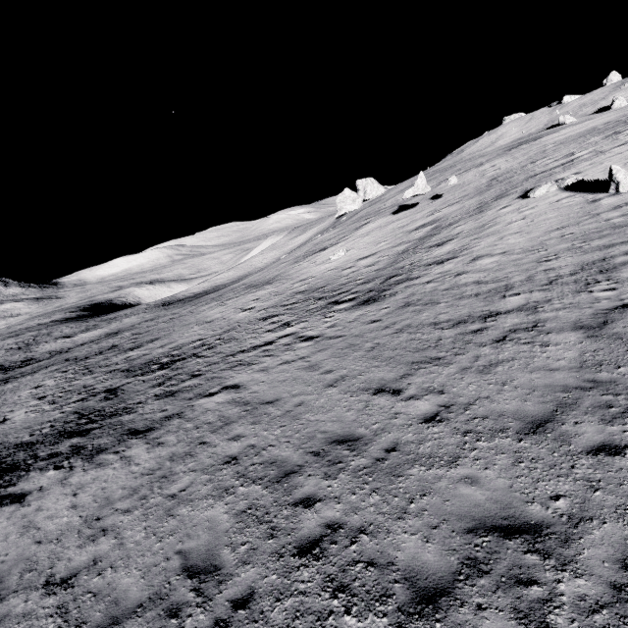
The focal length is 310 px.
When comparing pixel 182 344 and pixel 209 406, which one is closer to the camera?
pixel 209 406

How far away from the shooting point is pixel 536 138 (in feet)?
147

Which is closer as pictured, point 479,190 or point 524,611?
point 524,611

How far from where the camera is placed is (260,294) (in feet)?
109

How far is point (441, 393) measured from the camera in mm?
8742

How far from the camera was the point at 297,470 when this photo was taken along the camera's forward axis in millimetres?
7922

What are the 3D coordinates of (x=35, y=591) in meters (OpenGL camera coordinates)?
(-6.27, -6.25, -7.07)

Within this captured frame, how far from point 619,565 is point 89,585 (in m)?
9.58

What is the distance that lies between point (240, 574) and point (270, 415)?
5175 mm

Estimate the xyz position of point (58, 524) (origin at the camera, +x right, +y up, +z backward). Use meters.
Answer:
(-7.40, -6.09, -9.09)

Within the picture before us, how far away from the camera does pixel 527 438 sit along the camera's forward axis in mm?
6457

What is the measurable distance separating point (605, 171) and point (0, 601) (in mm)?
32131

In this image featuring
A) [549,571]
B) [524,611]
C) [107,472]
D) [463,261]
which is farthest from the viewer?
[463,261]

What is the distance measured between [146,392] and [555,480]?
18037 mm

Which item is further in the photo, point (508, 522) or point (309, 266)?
point (309, 266)

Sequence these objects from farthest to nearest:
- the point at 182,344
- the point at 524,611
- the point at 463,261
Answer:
1. the point at 182,344
2. the point at 463,261
3. the point at 524,611

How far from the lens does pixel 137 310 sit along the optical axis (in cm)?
7375

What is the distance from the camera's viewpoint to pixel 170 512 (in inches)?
317

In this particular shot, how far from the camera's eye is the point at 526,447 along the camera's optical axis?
6.26 metres

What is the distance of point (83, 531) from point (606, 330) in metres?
15.2

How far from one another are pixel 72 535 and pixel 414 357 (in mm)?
11291

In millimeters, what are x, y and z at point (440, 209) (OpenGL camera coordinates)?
(12430, 10302, -30953)

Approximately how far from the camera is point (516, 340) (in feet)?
32.0
